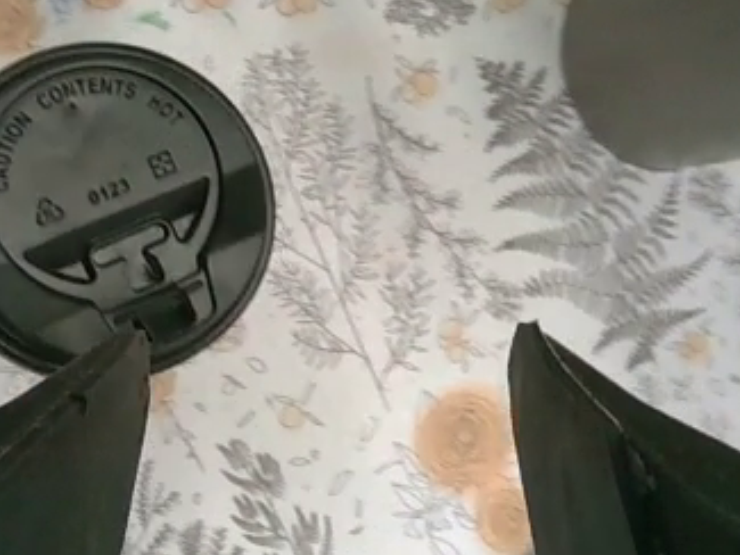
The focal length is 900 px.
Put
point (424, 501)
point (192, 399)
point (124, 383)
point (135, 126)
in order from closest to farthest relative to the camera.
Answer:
1. point (124, 383)
2. point (135, 126)
3. point (192, 399)
4. point (424, 501)

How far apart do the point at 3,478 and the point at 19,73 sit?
0.159m

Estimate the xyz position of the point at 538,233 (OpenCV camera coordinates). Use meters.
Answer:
(0.074, -0.020, 0.398)

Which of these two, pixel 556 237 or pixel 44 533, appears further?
pixel 556 237

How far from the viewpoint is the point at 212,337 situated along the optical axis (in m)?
0.236

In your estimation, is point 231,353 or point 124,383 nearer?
point 124,383

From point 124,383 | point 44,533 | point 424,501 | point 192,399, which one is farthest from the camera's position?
point 424,501

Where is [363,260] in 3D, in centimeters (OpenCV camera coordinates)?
(-0.3, -0.7, 37.2)

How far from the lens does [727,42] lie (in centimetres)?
30.7

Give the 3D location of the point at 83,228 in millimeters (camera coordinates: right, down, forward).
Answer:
(-71, -12, 219)

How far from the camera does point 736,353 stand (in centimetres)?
43.2

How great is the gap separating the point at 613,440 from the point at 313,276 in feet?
0.895

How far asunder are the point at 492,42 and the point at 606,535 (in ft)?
1.042

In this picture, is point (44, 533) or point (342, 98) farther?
point (342, 98)

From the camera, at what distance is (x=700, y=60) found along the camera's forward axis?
1.057 feet

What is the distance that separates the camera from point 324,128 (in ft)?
1.199

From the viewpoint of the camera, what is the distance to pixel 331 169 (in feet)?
1.204

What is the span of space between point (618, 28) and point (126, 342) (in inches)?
11.22

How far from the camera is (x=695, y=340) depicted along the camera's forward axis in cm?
42.5

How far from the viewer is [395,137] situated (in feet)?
1.232

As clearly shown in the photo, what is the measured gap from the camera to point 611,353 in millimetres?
410

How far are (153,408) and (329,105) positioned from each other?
0.140 m

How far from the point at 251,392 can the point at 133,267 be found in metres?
0.144
